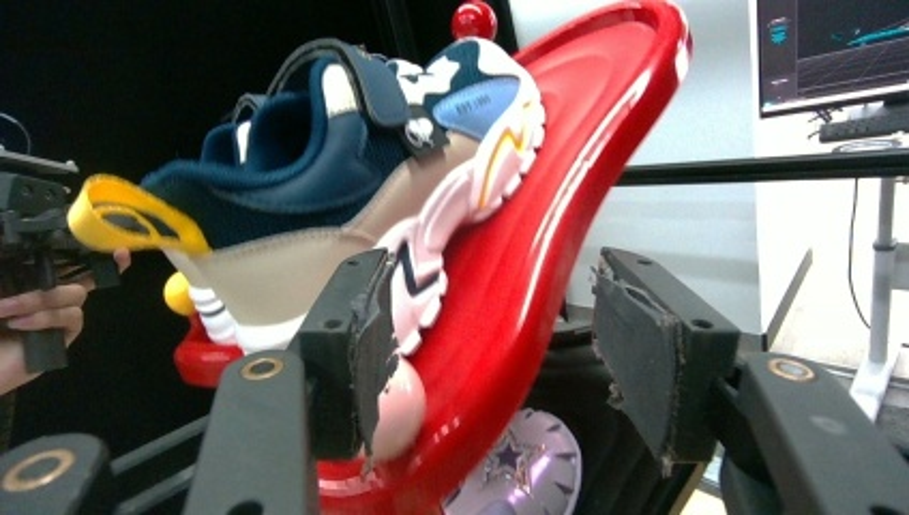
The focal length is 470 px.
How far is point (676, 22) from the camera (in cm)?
22.6
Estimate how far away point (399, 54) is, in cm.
143.1
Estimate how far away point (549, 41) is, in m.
0.297
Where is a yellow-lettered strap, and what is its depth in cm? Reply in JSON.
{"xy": [112, 198], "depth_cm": 14.4}
